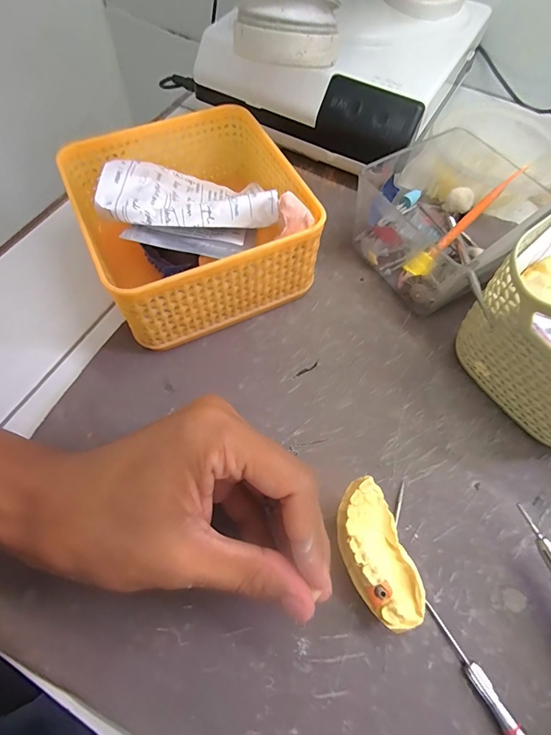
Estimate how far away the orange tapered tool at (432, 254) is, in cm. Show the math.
Edge pixels: (398, 279), (525, 171)
Real size across the view ~ 10.8 cm
Size in pixels = sqrt((525 - 398)**2 + (279 - 171)**2) = 167 px
Focal length ~ 370 px
Depth = focal length * real size / size in pixels = 370 * 10.8 / 167 = 23.9 cm
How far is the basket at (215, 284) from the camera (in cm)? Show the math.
Edge pixels: (99, 278), (314, 194)
Real size across the view ~ 15.3 cm
Size in pixels = sqrt((314 - 99)**2 + (278 - 194)**2) = 231 px
Depth = focal length * real size / size in pixels = 370 * 15.3 / 231 = 24.5 cm
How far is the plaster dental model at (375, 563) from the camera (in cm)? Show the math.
Edge pixels: (347, 486), (412, 629)
Real size across the view ~ 7.7 cm
Size in pixels = sqrt((412 - 347)**2 + (629 - 486)**2) = 157 px
Depth = focal length * real size / size in pixels = 370 * 7.7 / 157 = 18.1 cm
